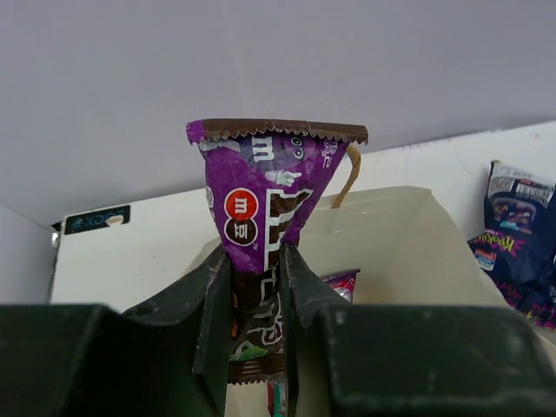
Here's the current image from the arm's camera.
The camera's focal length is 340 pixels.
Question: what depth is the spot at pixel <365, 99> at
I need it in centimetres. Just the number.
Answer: 46

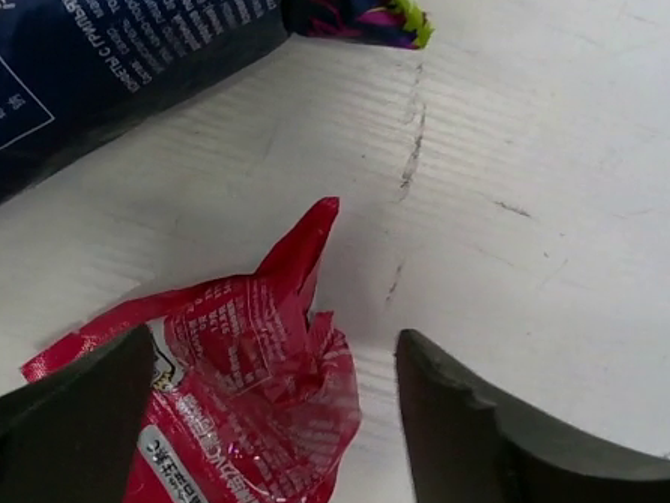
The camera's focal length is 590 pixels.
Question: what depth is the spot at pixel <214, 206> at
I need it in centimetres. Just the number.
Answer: 16

